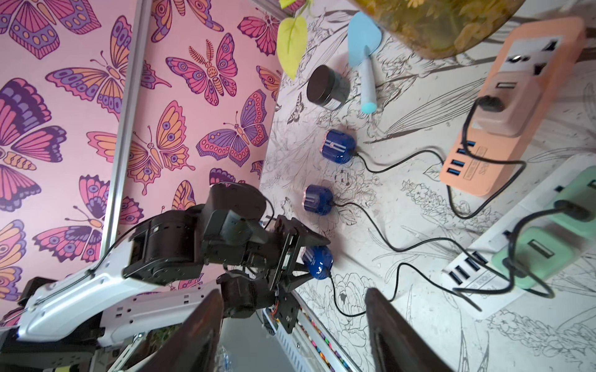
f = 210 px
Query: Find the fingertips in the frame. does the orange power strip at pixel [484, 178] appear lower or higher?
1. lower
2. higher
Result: 2.
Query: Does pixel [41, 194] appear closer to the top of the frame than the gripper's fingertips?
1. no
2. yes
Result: 2.
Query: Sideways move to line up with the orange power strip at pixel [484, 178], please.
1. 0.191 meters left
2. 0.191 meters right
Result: 2.
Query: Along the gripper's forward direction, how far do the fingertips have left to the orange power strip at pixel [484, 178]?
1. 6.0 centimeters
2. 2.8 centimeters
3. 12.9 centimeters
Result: 3.
